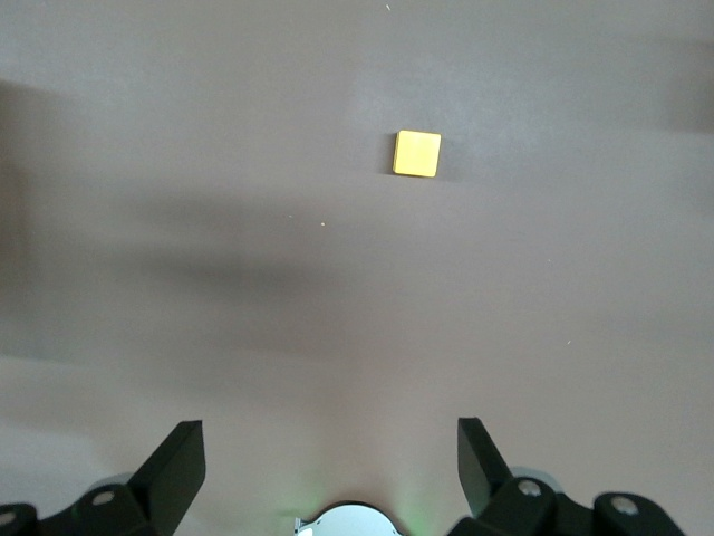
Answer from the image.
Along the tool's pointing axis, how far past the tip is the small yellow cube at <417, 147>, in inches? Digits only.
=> 14.4
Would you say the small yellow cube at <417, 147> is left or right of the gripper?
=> right
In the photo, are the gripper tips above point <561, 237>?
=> no
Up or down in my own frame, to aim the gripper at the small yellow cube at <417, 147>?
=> up
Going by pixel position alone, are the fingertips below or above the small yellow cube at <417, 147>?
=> below
